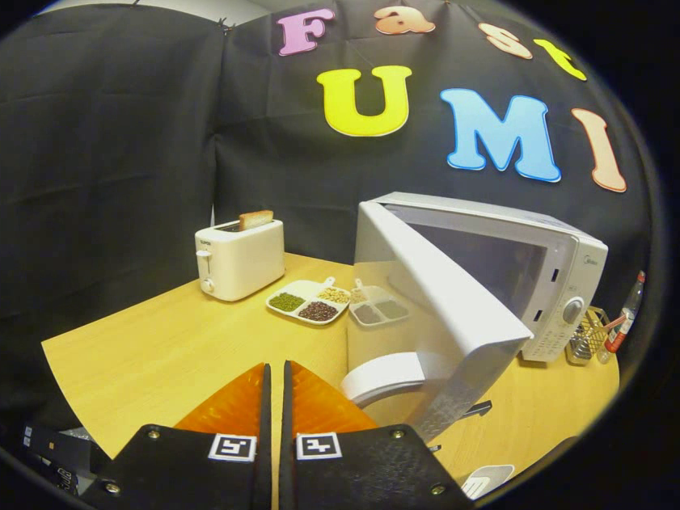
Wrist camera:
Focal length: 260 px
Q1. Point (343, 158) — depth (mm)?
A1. 777

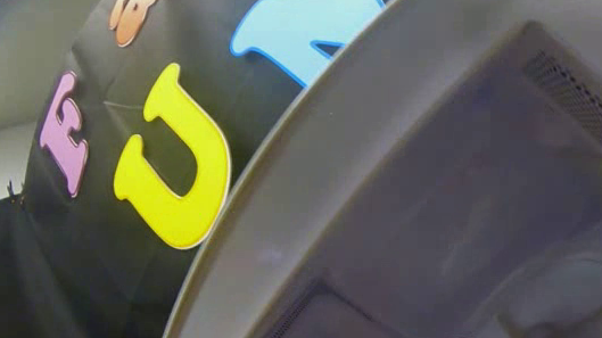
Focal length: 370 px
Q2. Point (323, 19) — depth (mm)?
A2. 514

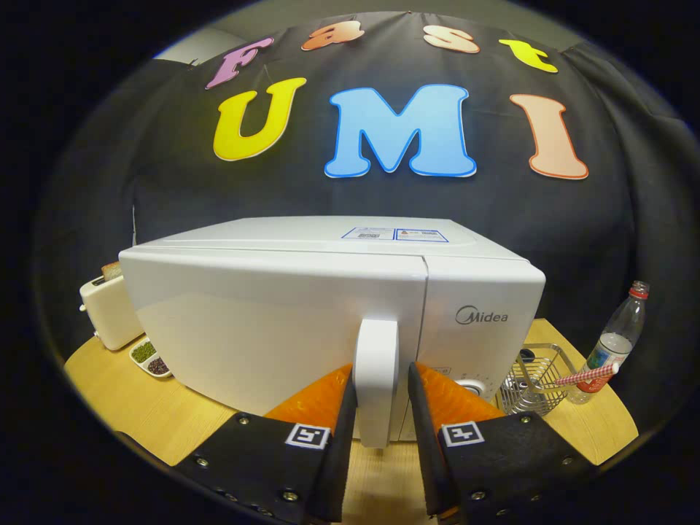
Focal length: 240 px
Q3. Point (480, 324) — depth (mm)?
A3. 104

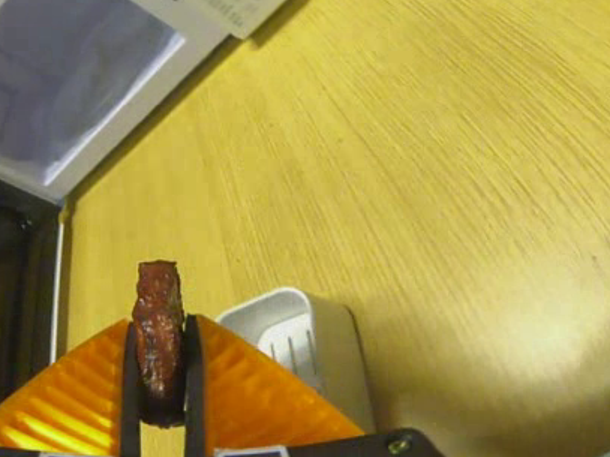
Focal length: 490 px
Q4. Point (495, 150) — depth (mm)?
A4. 248

